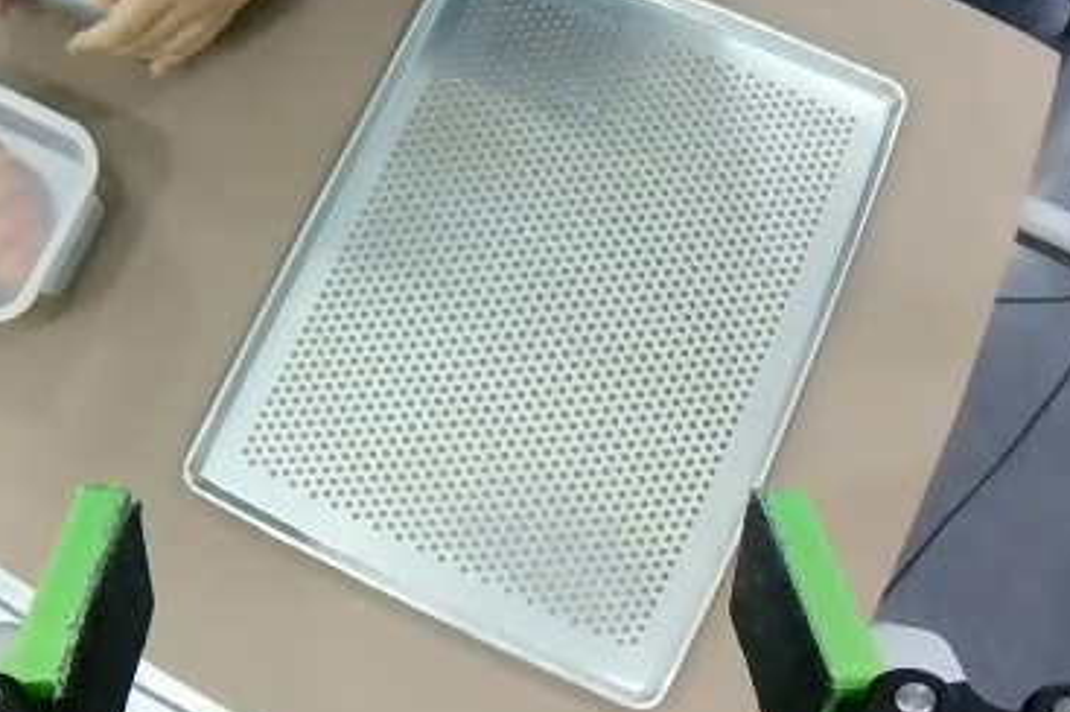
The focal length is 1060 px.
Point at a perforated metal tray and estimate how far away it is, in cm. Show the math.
Position in the image: (508, 398)
Opposite edges: (414, 603), (701, 3)
Size in the image = sqrt((701 - 414)^2 + (603 - 3)^2) = 665 px
True size: about 40.6 cm
Distance from the camera = focal length * true size / size in the image = 1060 * 40.6 / 665 = 64.7 cm
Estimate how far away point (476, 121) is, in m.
0.652
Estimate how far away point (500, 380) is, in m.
0.608
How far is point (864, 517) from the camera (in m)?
0.563
